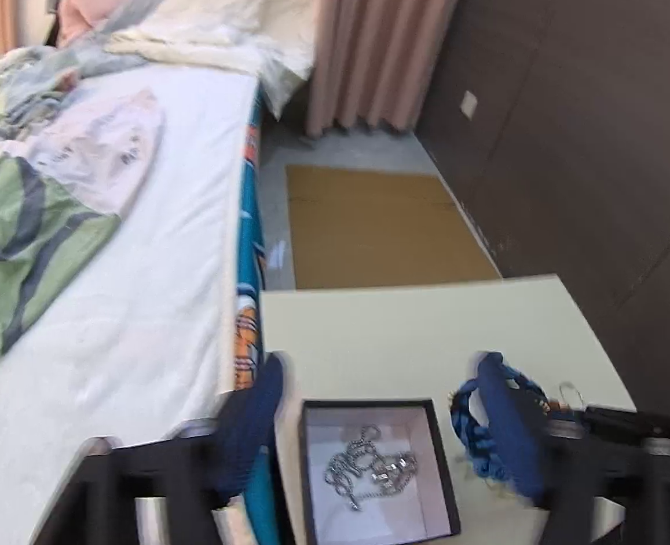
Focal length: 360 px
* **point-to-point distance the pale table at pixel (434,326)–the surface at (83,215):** 48.4 centimeters
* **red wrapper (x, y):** no red wrapper in view
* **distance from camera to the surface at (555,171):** 88.3 centimeters
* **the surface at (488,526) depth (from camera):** 24.0 centimeters
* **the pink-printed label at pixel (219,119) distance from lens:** pink-printed label not visible
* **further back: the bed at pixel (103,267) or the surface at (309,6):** the surface at (309,6)
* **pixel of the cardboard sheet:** (382,226)
